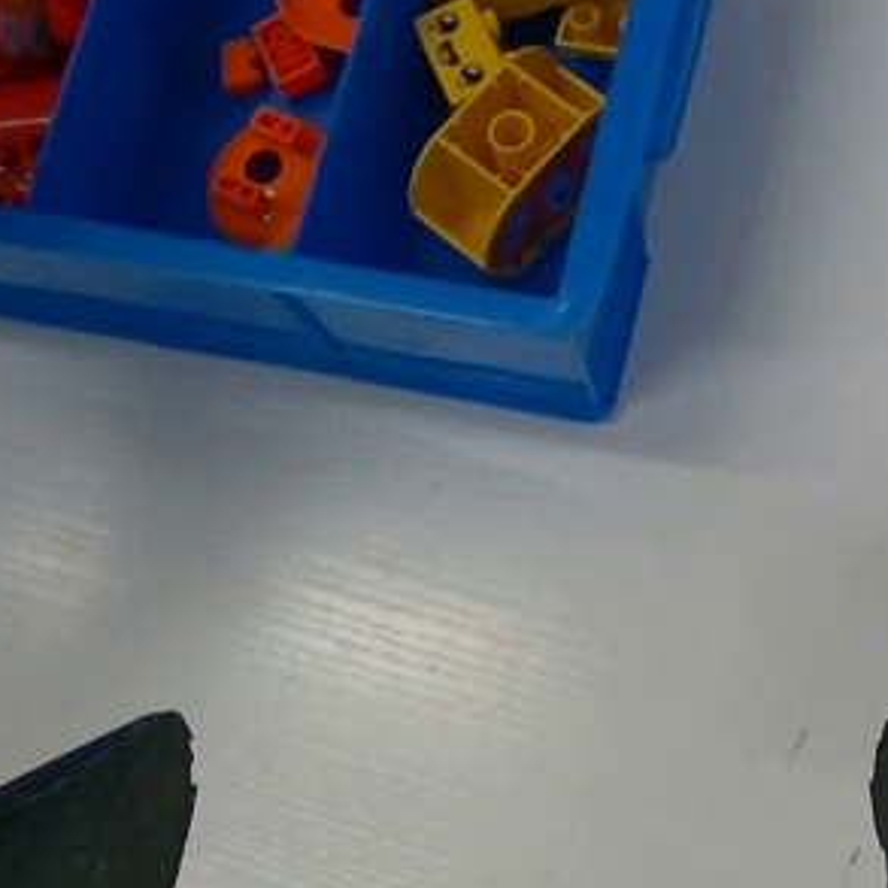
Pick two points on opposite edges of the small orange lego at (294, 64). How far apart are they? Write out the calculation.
True span ≈ 2.9 cm
Edges: (270, 16), (308, 92)
Span in the image = √((308 − 270)² + (92 − 16)²) = 85 px
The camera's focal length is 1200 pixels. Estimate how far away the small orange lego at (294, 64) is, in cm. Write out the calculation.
Distance from the camera = focal length × true span / span in the image = 1200 × 2.9 / 85 = 40.9 cm
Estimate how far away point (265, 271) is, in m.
0.299
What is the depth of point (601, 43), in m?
0.365
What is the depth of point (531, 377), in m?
0.349
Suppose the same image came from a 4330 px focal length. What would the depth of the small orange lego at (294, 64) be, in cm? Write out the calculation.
Distance from the camera = focal length × true span / span in the image = 4330 × 2.9 / 85 = 147.7 cm
